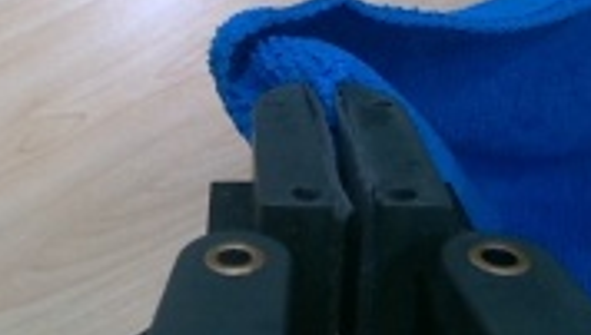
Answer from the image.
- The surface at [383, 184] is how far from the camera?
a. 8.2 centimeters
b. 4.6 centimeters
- a. 8.2 centimeters
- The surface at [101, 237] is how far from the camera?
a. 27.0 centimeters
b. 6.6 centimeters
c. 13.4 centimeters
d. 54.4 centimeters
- a. 27.0 centimeters
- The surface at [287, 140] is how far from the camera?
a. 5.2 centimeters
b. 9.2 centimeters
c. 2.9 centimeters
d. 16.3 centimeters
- b. 9.2 centimeters
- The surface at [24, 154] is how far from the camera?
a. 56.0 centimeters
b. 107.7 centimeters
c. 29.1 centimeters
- c. 29.1 centimeters
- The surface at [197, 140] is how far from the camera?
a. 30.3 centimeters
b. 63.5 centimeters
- a. 30.3 centimeters
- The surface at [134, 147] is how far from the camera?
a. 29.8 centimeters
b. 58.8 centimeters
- a. 29.8 centimeters
